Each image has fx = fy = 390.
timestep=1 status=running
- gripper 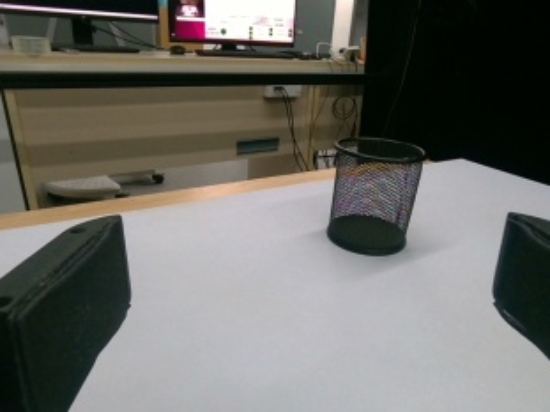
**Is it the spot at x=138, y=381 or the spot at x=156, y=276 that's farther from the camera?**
The spot at x=156, y=276.

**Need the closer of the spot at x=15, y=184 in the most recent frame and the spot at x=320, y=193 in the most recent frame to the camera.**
The spot at x=320, y=193 in the most recent frame is the nearer one.

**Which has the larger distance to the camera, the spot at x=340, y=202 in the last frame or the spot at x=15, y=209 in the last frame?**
I'd go with the spot at x=15, y=209 in the last frame.

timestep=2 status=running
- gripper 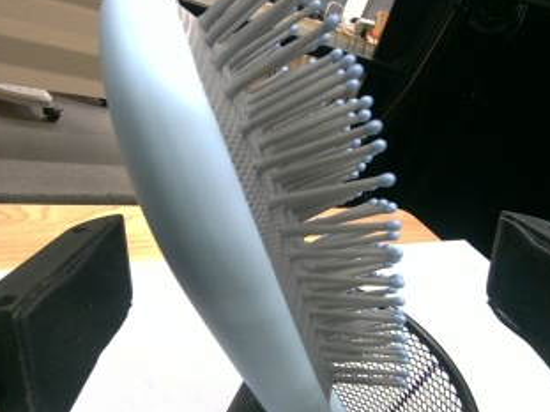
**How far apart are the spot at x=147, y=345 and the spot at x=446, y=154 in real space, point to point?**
approx 136.4 cm

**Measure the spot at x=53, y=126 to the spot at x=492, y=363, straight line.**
About 173.0 cm apart.

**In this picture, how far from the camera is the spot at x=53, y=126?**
Around 157.4 cm.

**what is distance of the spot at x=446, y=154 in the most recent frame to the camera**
Roughly 137.6 cm.

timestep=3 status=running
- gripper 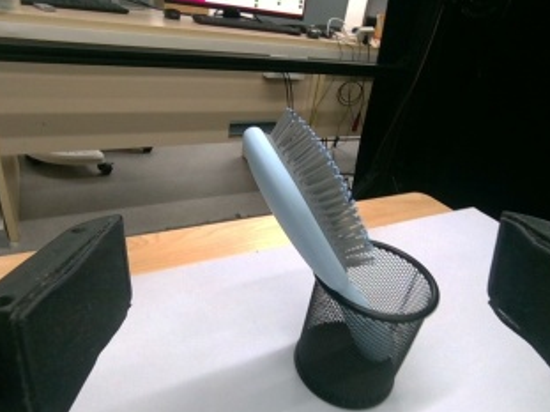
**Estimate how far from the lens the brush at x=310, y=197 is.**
Looks like 19.8 cm.

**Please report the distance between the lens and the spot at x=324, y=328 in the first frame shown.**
It's 27.7 cm away.

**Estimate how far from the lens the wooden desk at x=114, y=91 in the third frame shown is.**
That's 125.6 cm.

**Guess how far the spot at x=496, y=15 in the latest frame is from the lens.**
128.0 cm.

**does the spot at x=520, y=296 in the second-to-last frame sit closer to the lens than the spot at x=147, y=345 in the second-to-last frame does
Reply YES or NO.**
YES

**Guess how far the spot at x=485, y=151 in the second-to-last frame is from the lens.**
It's roughly 124.6 cm from the lens.

